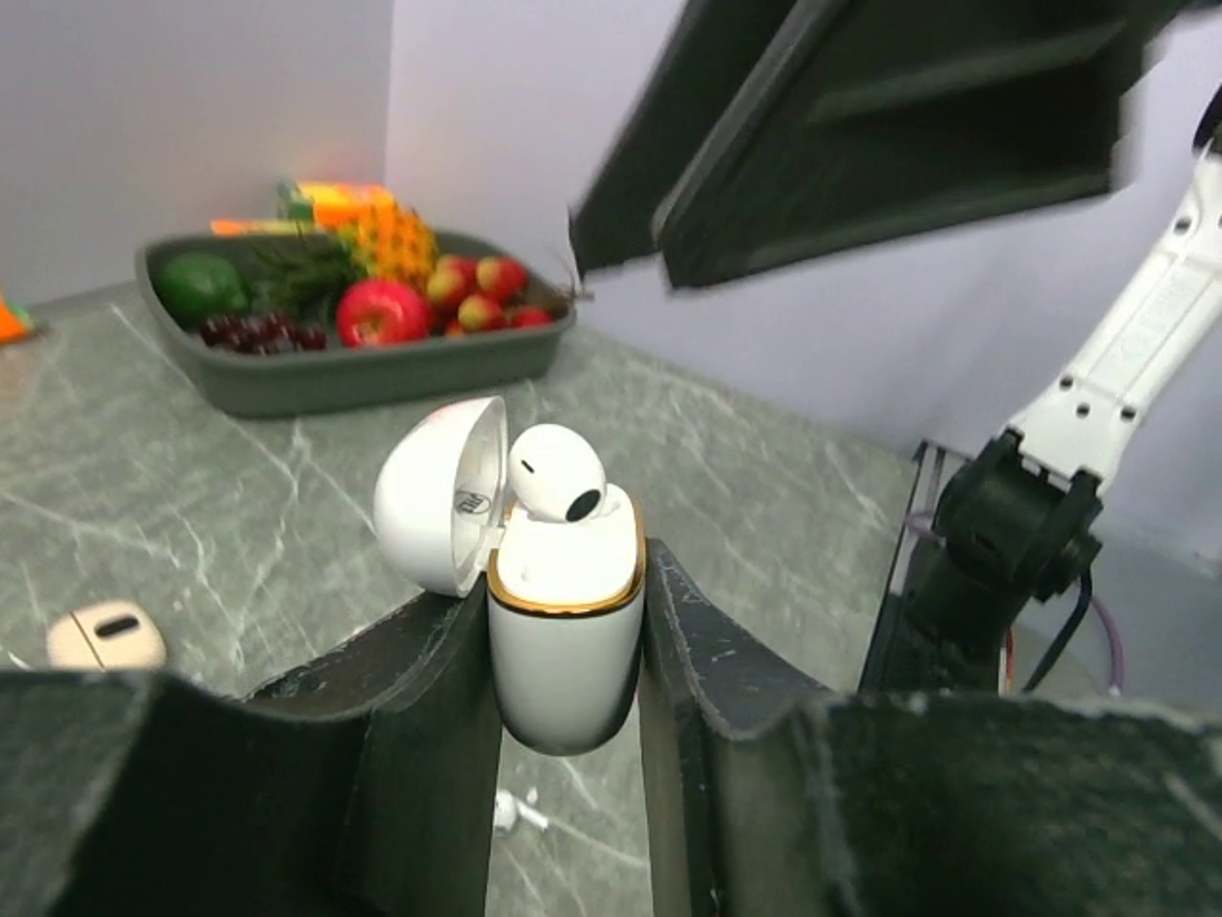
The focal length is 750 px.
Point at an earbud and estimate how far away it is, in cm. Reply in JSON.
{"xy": [558, 476], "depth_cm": 11.9}
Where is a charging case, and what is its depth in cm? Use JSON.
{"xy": [566, 581], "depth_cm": 10.3}
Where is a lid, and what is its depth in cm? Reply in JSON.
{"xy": [440, 491], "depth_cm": 9.8}
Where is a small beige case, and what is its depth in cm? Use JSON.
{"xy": [111, 635], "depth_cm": 36.6}
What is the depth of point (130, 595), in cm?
41.6
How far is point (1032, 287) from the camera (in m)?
0.669
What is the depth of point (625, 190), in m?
0.172
